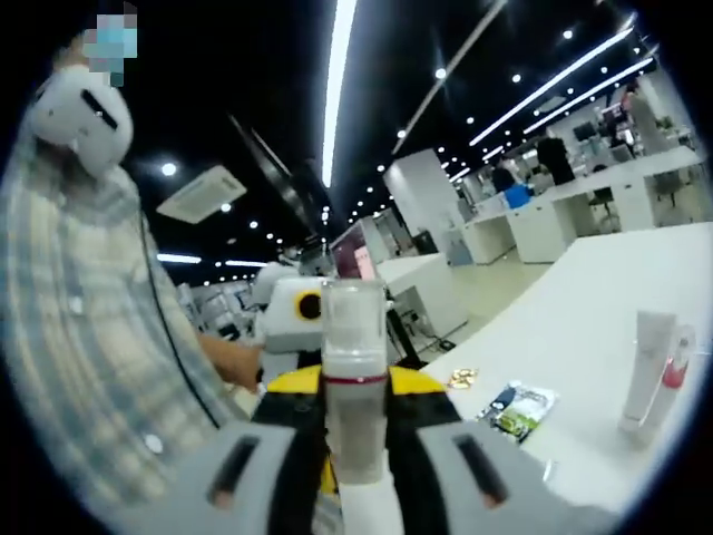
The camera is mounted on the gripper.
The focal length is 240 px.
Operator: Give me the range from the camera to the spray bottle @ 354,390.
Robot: 0.09 m
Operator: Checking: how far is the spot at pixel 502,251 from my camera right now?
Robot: 3.37 m
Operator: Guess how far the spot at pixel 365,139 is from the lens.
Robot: 3.58 m
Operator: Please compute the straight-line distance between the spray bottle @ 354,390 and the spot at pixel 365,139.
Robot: 4.13 m
